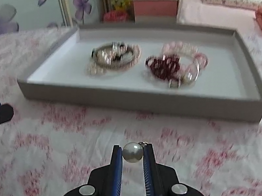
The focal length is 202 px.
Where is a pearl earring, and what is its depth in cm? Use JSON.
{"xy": [132, 152], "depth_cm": 11.9}
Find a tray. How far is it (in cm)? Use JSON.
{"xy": [133, 101], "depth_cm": 22.0}
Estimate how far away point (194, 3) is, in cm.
150.1
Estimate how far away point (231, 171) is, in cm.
16.3
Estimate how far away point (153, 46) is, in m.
0.346
